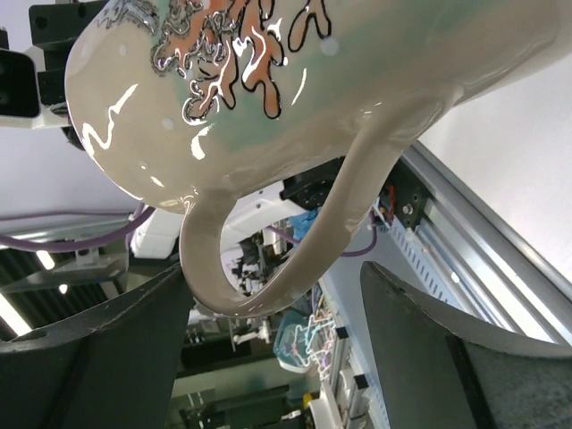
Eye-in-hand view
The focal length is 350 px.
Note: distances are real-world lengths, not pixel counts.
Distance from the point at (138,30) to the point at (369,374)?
76.1 centimeters.
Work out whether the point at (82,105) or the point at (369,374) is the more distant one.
The point at (369,374).
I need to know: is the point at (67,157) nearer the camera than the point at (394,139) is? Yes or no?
No.
